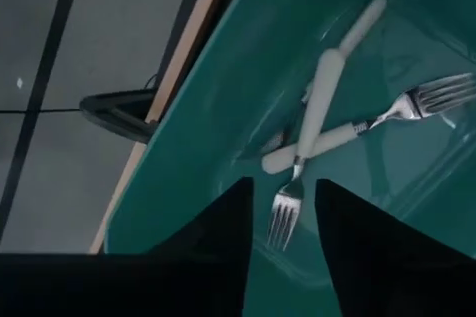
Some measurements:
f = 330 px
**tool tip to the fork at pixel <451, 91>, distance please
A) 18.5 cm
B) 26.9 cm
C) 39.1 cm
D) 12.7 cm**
A)

